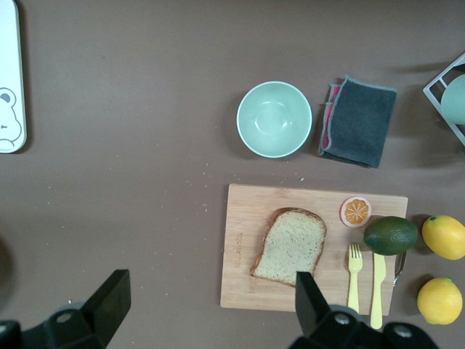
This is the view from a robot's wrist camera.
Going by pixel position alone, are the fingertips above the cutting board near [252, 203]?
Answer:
No.
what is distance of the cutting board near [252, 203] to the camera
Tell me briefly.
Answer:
Its depth is about 50.5 centimeters.
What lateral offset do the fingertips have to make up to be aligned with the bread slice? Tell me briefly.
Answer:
Looks like 12.0 centimeters right.
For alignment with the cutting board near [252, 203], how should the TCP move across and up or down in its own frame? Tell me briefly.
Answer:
Move 4.7 centimeters right and 3.0 centimeters down.
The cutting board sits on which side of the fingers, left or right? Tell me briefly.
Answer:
Hmm, right.
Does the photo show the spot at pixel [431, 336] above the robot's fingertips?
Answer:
No.
